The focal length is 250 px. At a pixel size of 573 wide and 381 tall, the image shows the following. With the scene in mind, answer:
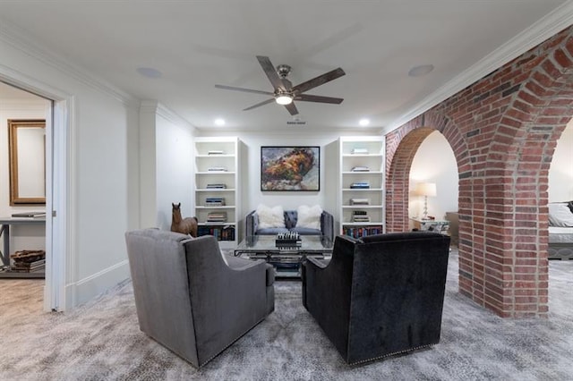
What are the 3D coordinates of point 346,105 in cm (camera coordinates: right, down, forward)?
(92, -129, 386)

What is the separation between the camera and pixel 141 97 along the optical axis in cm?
354

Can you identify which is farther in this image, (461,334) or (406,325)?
(461,334)

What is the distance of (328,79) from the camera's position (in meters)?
2.19

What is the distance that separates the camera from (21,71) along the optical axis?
2.14 m

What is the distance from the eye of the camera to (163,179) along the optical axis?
155 inches

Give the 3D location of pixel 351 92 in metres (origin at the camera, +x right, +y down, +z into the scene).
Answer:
(0.85, -1.28, 3.30)

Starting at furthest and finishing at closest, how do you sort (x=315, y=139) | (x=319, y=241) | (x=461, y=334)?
(x=315, y=139) → (x=319, y=241) → (x=461, y=334)

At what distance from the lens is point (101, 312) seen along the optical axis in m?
2.51

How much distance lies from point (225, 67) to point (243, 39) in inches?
21.4

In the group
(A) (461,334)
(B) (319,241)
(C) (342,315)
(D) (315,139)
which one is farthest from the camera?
(D) (315,139)

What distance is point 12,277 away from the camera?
342 cm

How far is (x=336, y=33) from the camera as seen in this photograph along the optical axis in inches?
80.1

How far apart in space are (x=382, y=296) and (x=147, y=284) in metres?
1.69

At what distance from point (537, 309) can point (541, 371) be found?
0.91 meters

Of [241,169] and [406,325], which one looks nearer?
[406,325]

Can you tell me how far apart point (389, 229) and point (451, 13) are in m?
3.87

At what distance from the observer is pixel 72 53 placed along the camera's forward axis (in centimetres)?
237

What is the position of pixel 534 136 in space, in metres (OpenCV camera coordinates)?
(2.22, -0.48, 2.27)

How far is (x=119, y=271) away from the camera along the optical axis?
328 centimetres

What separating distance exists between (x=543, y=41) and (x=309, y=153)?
3766 millimetres

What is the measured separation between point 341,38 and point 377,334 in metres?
2.27
